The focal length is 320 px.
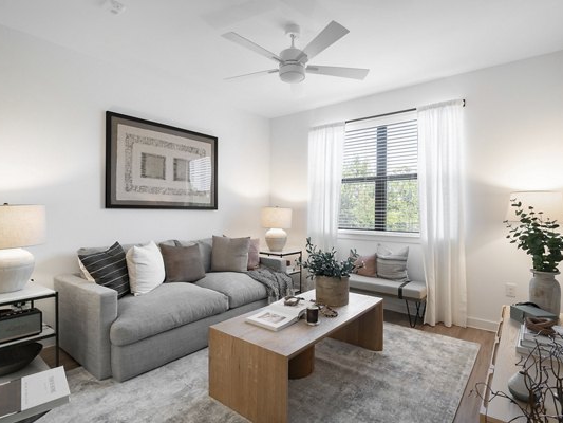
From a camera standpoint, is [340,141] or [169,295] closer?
[169,295]

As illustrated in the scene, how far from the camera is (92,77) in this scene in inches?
119

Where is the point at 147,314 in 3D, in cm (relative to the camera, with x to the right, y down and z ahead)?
(-97, 75, 233)

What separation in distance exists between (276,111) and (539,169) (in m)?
3.23

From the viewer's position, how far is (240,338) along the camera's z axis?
1849 millimetres

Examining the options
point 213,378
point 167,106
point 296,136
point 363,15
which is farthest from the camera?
point 296,136

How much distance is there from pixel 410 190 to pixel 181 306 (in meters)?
2.80

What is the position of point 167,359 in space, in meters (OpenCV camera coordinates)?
(-0.87, 1.12, 2.44)

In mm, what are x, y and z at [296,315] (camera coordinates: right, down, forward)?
(101, 704, 2159)

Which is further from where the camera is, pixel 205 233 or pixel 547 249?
pixel 205 233

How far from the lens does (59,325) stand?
2.69 metres

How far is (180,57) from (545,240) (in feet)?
11.3

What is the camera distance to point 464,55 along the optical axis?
2941mm

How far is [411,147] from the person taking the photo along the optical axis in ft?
12.3

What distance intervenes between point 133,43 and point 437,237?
350 centimetres

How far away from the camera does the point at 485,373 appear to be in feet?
7.59

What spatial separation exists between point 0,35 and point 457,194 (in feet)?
14.0

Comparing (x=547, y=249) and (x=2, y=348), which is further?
(x=547, y=249)

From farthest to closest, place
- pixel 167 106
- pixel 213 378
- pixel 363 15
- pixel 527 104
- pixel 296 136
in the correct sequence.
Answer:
pixel 296 136 > pixel 167 106 > pixel 527 104 > pixel 363 15 > pixel 213 378

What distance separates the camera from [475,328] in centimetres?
323

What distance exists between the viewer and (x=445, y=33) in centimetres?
257

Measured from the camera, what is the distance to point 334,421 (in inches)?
70.3

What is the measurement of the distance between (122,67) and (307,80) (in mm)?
1925
